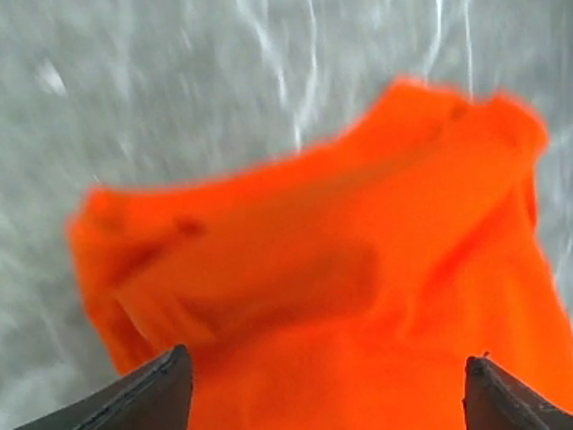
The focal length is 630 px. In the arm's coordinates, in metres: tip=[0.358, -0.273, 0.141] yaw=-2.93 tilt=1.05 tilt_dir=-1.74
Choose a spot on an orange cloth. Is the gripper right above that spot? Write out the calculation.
Orange cloth: pixel (330, 282)
Where the gripper would land: (206, 353)
Gap right in the picture ≈ 0.041 m
Gap up in the picture ≈ 0.026 m
Picture right, in the arm's axes = (cos(yaw), sin(yaw)) = (cos(-2.93), sin(-2.93)) = (-0.978, -0.210)
Picture up, in the arm's axes = (-sin(yaw), cos(yaw)) = (0.210, -0.978)
Move = gap right × picture right + gap up × picture up = 0.041 × (-0.978, -0.210) + 0.026 × (0.210, -0.978) = (-0.035, -0.034) m
Goal = tip + move = (0.358, -0.273) + (-0.035, -0.034) = (0.323, -0.307) m
Length of the move = √((-0.035)² + (-0.034)²) = 0.049 m
Lined up (within 0.02 m)? 0.049 ≥ 0.02, so no
